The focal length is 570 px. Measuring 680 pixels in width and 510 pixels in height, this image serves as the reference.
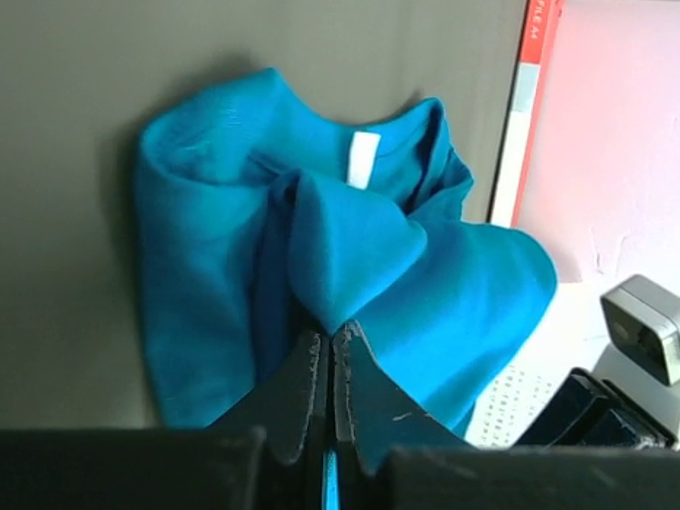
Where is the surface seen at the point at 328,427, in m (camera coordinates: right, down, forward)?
(-0.002, 0.026, 0.085)

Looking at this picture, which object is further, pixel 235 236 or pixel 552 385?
pixel 552 385

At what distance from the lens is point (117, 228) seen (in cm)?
11.5

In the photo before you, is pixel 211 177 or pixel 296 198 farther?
pixel 296 198

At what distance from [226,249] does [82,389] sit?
4.5cm

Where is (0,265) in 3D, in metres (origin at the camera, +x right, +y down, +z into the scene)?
(-0.056, 0.002, 0.091)

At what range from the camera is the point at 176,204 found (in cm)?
11.8

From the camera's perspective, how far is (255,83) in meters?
0.136

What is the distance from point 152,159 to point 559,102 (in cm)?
71.1

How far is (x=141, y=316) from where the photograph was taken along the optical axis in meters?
0.128

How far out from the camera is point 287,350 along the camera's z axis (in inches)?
5.52

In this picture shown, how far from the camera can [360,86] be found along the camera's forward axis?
0.209 metres

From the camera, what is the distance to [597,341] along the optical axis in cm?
75.5

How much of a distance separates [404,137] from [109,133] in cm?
16.4

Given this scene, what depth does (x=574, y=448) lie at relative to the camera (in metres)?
0.033

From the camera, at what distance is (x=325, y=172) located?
188mm

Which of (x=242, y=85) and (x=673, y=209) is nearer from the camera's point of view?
(x=242, y=85)

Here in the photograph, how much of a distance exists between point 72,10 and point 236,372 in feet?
0.283

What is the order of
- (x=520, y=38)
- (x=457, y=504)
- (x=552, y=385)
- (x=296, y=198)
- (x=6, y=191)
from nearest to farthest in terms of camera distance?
(x=457, y=504)
(x=6, y=191)
(x=296, y=198)
(x=520, y=38)
(x=552, y=385)

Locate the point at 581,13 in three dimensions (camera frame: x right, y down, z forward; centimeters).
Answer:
(29.2, -29.1, 69.0)

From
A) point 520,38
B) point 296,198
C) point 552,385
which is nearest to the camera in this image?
point 296,198

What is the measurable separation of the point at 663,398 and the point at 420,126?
0.588 ft

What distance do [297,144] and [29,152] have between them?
86 mm
